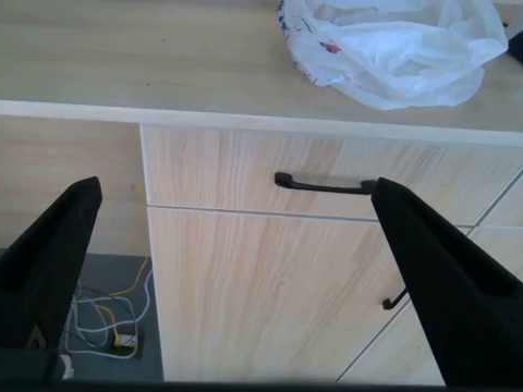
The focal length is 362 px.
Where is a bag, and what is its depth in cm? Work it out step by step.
Position in the image: (388, 43)
Edges: (291, 55), (500, 55)
Size in the image = 500 − 291 = 209 px
Physical size ≈ 20.9 cm
Depth = focal length × physical size / size in the image = 362 × 20.9 / 209 = 36.2 cm
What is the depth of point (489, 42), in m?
0.360
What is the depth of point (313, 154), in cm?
40.4
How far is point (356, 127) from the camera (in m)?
0.378
